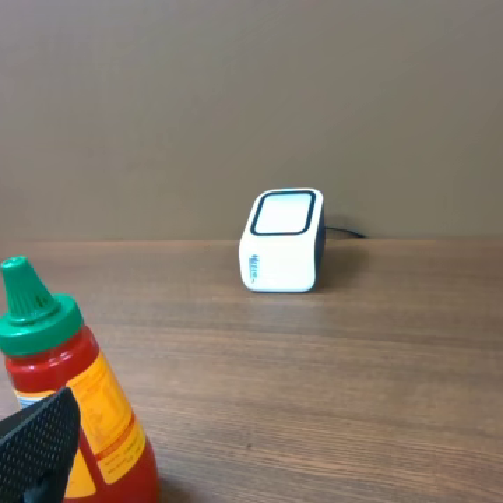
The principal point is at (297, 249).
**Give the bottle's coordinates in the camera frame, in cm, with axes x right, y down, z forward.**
-11.8, 5.3, 21.9

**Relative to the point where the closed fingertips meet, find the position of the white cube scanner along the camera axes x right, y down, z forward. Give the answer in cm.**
-1.5, -5.1, 42.1

